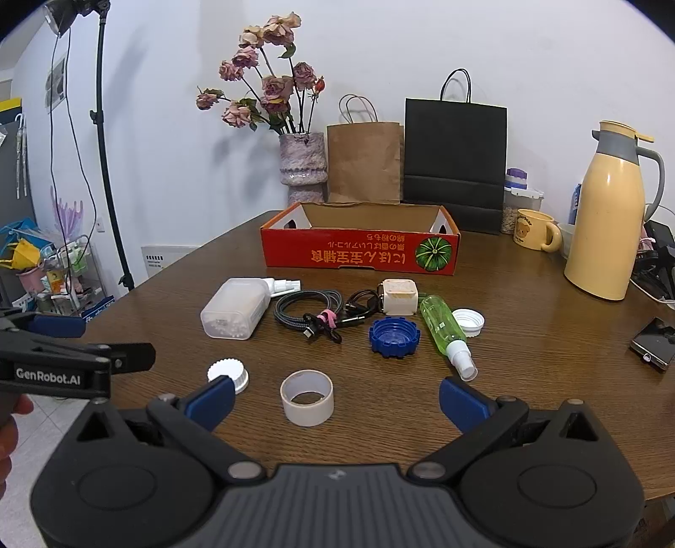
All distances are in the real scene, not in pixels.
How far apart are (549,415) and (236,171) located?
1.101 metres

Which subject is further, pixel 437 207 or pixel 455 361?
pixel 437 207

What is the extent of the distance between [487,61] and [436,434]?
894 millimetres

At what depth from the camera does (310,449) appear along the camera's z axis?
0.227 metres

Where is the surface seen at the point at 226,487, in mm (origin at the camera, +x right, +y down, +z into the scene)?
(-22, 36, 52)

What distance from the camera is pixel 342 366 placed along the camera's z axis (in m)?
0.316

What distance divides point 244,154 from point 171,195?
0.404 metres

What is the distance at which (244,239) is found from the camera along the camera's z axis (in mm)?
694

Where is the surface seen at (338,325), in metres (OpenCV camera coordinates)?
(0.000, 0.024, 0.368)

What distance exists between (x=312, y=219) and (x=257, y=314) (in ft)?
1.348

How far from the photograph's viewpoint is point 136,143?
1.015 metres

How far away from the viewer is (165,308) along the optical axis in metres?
0.430

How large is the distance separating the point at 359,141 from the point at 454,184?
0.915ft

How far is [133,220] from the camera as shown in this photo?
122.2 centimetres

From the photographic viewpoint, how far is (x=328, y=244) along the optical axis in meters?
0.503

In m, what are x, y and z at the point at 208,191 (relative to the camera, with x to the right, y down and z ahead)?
(-0.485, -0.419, 1.038)

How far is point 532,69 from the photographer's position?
54.3 cm

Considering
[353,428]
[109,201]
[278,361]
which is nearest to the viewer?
[353,428]

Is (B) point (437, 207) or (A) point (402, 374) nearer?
(A) point (402, 374)

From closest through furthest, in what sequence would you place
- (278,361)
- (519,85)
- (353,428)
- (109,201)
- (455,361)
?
(353,428), (455,361), (278,361), (519,85), (109,201)

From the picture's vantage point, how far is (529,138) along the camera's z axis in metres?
0.652

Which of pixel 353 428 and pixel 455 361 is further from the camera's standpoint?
pixel 455 361

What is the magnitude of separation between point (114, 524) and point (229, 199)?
1137 millimetres
